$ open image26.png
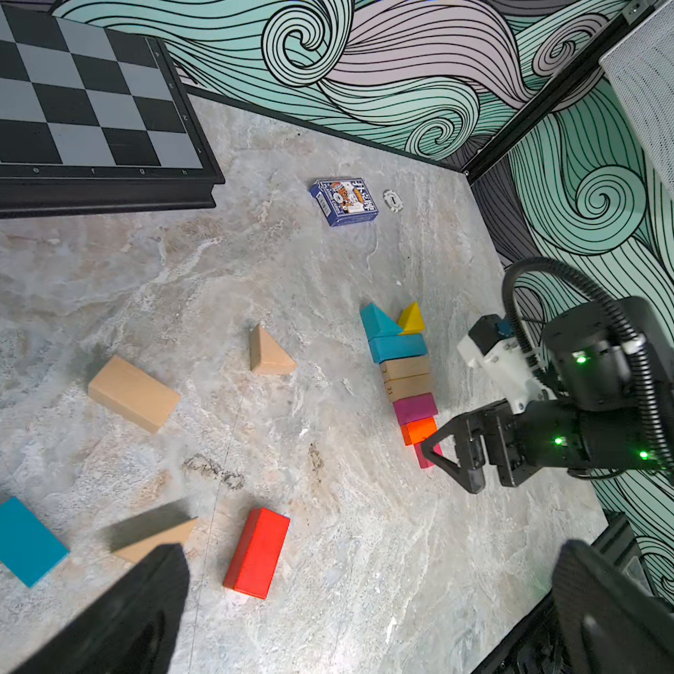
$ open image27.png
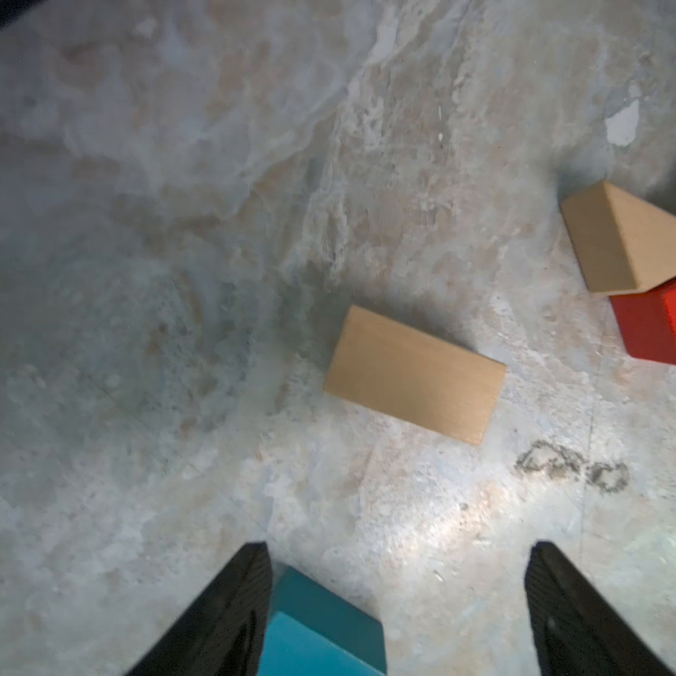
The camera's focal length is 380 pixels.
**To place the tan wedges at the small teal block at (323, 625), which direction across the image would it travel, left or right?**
left

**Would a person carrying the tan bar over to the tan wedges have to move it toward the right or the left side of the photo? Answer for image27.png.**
right

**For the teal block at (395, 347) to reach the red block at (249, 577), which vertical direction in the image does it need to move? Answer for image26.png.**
down

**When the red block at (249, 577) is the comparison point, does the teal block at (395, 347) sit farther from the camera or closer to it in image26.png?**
farther

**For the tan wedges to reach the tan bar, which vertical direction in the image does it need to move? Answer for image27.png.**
down

